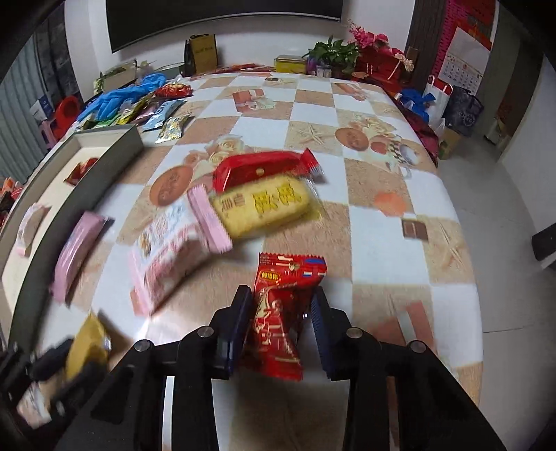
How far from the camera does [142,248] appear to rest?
0.120m

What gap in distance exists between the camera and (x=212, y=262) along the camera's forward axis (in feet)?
0.444

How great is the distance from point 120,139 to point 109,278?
0.477 ft

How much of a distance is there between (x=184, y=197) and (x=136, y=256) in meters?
0.053

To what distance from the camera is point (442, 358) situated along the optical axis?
9.9cm

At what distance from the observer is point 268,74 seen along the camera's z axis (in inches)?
13.62

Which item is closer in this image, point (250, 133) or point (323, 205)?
point (323, 205)

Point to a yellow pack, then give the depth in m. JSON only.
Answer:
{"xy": [268, 205], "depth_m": 0.143}

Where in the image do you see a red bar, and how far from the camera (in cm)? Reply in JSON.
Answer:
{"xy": [264, 168], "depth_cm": 16.0}

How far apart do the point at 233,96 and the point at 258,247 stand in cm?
26.9

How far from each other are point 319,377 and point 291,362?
3.2 centimetres

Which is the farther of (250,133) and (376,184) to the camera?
(250,133)

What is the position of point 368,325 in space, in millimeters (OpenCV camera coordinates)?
(54, 54, 116)

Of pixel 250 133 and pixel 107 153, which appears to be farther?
pixel 250 133

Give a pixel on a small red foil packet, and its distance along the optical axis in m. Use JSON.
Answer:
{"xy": [283, 305], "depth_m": 0.101}

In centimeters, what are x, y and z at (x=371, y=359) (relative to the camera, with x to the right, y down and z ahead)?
(3.2, 4.3, 6.1)

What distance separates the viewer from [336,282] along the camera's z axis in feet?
0.431

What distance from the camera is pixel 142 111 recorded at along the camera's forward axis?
24.4 centimetres

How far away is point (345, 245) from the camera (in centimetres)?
14.6

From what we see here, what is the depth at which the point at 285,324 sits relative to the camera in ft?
0.316
